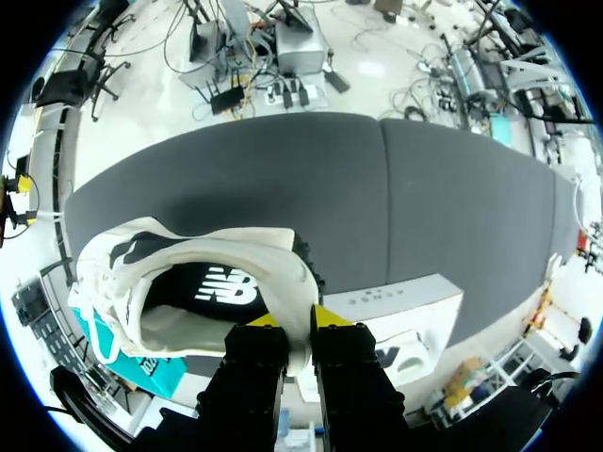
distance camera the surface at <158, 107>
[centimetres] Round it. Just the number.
95
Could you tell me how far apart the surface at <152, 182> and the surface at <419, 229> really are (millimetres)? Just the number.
613
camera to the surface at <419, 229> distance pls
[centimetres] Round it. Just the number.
38
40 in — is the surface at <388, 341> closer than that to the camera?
Yes
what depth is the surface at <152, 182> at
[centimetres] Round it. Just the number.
35
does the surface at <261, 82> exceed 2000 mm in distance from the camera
No
